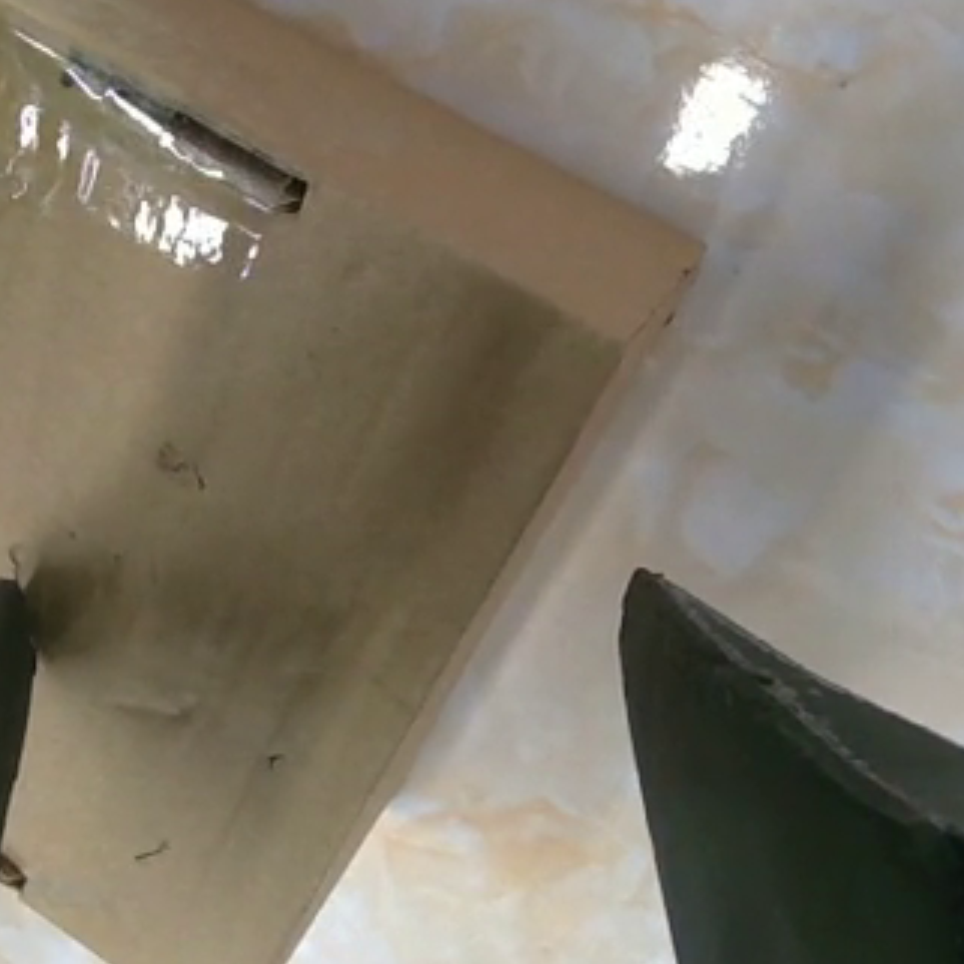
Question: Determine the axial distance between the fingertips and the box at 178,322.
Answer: 0.011 metres

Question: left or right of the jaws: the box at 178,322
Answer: left

